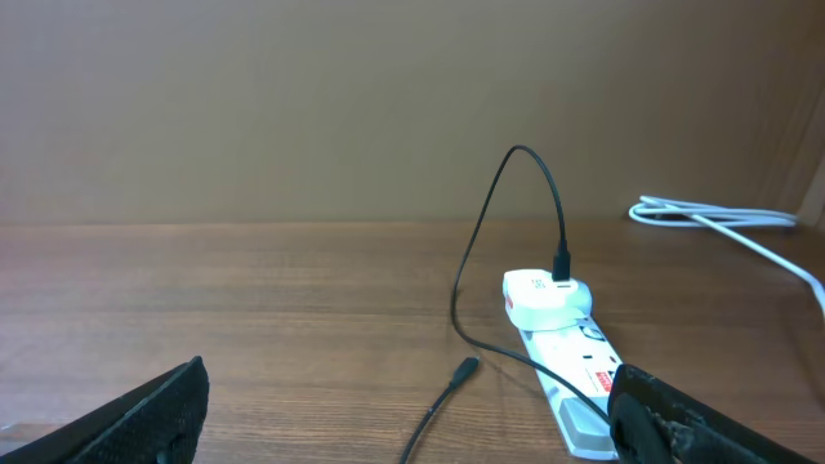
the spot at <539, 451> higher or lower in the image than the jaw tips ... lower
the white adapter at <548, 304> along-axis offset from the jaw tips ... 8.4 inches
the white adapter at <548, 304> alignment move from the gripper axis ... 4.4 inches right and 4.9 inches down
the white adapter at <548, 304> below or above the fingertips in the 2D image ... above
